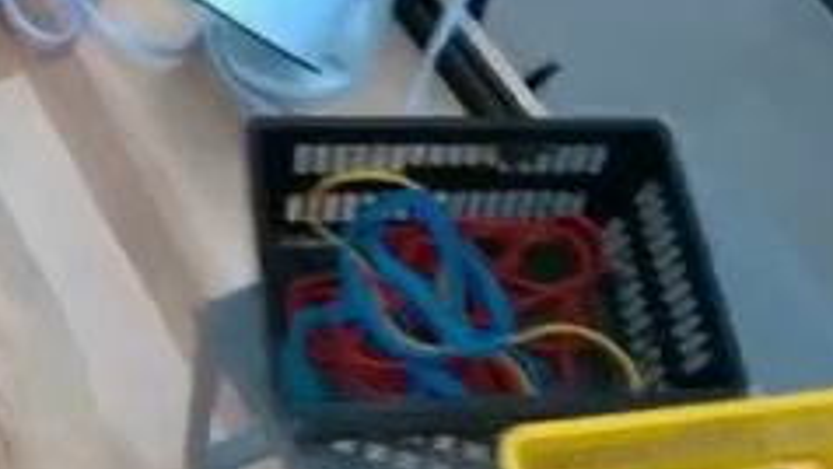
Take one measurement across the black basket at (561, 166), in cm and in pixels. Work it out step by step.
Physical size ≈ 15.6 cm
Edges: (263, 280), (711, 270)
Apparent size = √((711 − 263)² + (280 − 270)²) = 448 px
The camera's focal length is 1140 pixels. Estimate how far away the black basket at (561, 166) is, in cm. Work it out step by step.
Distance from the camera = focal length × physical size ÷ apparent size = 1140 × 15.6 ÷ 448 = 39.7 cm
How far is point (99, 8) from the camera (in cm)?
67.3
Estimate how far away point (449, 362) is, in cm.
39.7
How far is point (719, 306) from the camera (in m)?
0.38
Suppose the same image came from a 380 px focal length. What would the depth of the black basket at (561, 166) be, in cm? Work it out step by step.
Distance from the camera = focal length × physical size ÷ apparent size = 380 × 15.6 ÷ 448 = 13.2 cm
